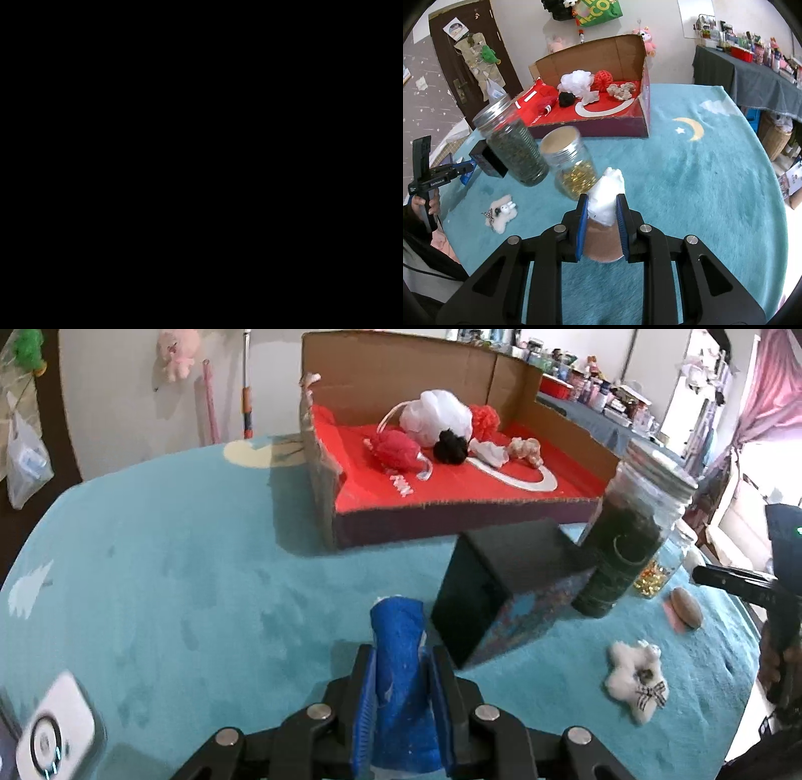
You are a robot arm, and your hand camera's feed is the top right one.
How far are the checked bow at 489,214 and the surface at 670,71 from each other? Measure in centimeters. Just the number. 139.9
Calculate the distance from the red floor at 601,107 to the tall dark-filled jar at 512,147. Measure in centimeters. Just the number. 20.9
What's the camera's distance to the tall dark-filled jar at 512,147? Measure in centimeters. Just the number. 16.7
